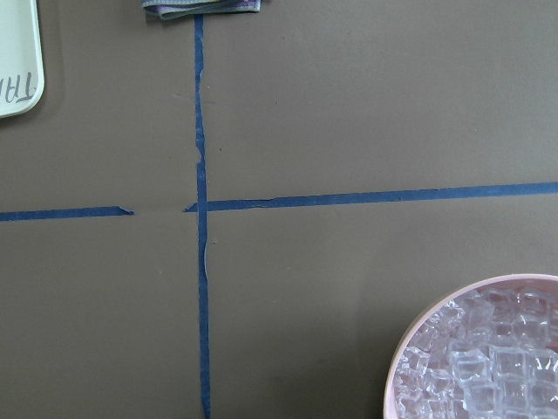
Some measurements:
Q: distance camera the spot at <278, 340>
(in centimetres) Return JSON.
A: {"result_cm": 39.5}
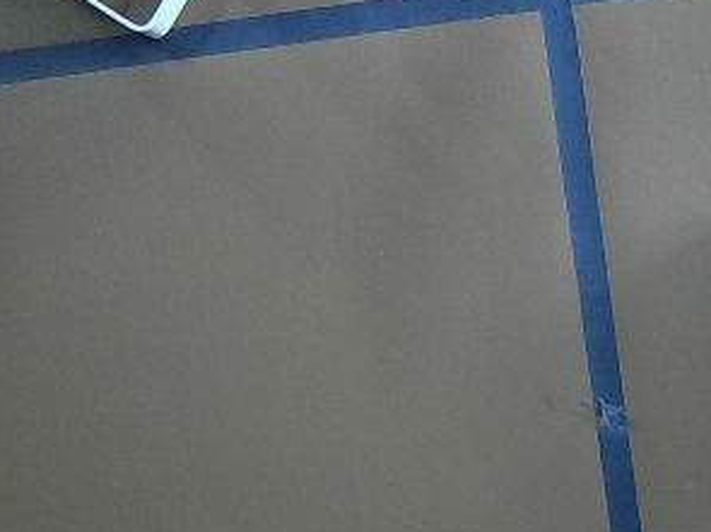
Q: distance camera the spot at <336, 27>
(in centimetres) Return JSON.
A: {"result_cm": 35.3}
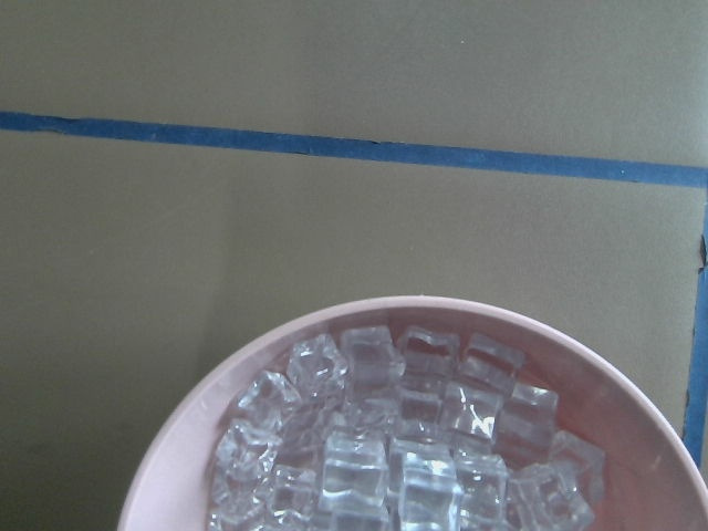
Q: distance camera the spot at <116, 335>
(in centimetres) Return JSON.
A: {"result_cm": 27.2}
